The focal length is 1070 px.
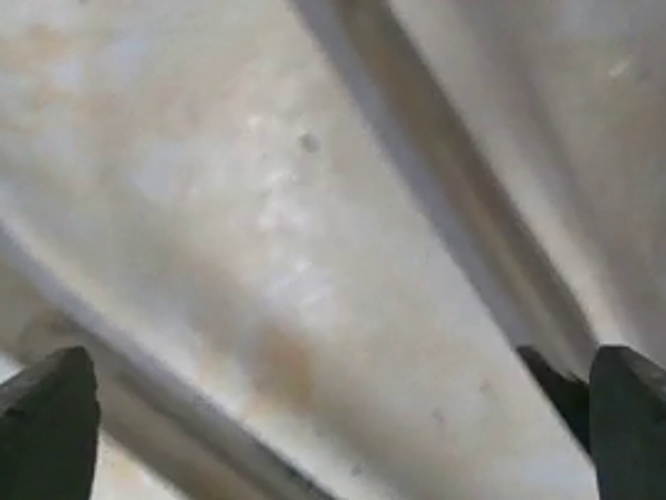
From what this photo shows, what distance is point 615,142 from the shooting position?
0.517 ft

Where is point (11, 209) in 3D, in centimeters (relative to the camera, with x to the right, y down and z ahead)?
(-6.5, -0.8, 21.9)

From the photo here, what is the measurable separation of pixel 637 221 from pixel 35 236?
0.396 ft

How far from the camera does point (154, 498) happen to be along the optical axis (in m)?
0.23

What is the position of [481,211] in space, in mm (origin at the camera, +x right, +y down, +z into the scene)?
(24, -6, 172)

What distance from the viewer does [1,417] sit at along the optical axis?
113mm

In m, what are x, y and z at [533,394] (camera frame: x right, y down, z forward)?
(0.034, 0.024, 0.181)

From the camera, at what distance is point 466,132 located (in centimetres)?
16.8

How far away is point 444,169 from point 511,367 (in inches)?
1.42

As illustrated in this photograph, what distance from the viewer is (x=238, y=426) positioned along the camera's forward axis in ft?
0.70

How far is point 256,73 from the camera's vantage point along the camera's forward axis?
0.592 ft

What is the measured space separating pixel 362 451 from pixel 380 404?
0.46 inches

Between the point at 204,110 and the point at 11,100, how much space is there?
0.04 metres

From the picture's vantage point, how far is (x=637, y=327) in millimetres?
168

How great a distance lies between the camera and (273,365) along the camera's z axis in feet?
0.67

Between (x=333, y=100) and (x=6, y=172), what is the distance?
0.250 feet

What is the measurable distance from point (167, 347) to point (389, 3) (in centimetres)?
8.7

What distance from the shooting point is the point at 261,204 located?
19.1cm
